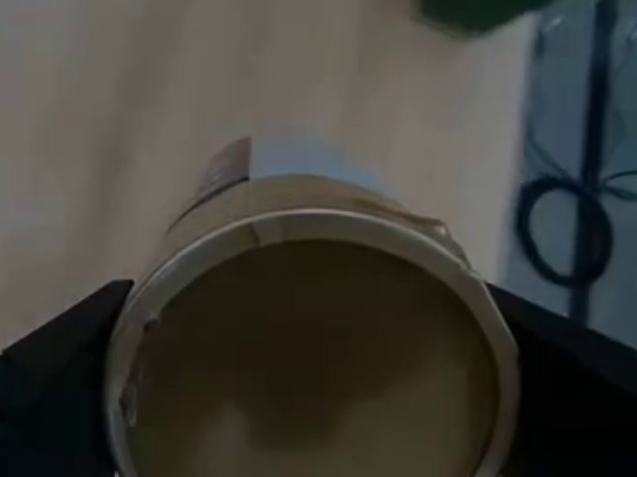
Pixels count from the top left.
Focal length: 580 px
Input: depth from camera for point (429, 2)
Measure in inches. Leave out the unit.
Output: 11
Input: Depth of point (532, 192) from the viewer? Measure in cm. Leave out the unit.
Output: 156
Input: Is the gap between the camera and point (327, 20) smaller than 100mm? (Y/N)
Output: N
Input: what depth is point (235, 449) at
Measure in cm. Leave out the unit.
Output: 9
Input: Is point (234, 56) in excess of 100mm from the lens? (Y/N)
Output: Y
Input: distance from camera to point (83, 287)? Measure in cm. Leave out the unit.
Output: 36
